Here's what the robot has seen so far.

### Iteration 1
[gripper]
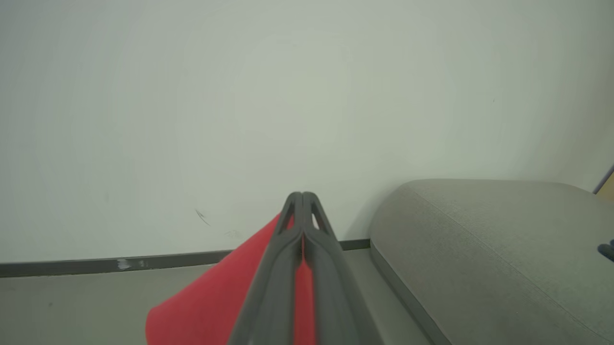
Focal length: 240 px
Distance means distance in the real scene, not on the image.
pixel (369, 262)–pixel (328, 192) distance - 12.3 inches

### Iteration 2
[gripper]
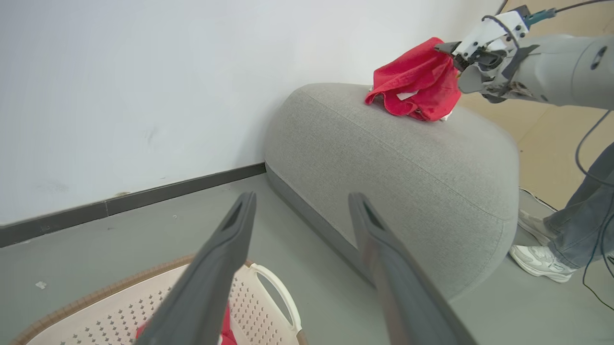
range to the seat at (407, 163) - 15.9 inches
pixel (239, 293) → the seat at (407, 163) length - 13.8 inches
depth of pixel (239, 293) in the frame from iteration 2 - 14.4 inches
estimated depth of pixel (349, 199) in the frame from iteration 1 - 28.4 inches
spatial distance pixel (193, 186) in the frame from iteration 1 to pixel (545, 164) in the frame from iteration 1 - 53.6 inches
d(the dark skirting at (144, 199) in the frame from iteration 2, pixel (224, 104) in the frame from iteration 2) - 11.0 inches
